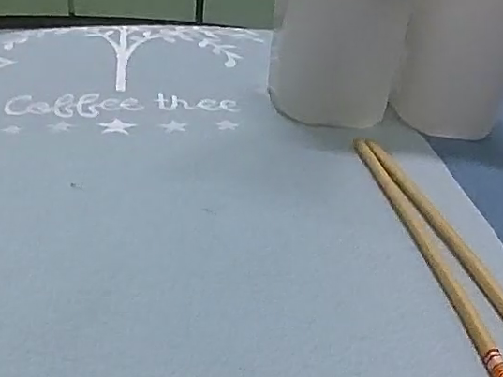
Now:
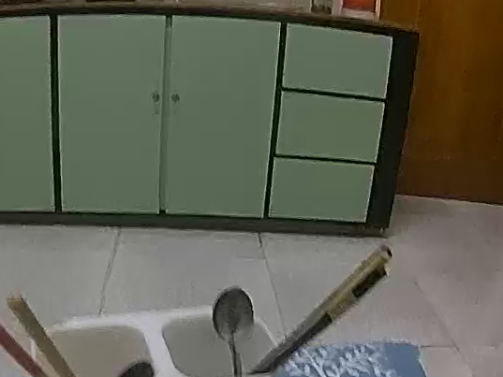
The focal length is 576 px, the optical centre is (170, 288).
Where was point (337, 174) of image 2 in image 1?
hidden
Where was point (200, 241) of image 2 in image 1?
hidden
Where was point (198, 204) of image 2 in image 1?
hidden
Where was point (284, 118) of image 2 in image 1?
out of view
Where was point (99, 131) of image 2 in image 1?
out of view
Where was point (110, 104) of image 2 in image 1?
out of view
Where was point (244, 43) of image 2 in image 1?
out of view
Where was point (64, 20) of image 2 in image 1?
out of view
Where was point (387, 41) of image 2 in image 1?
out of view
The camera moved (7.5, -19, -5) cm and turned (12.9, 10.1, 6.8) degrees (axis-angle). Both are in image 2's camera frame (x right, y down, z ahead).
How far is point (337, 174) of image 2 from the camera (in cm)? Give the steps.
In image 1: hidden, so can't triangulate
Depth ≈ 192.8 cm
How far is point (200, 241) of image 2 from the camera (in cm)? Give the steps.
In image 1: hidden, so can't triangulate
Depth ≈ 197.4 cm
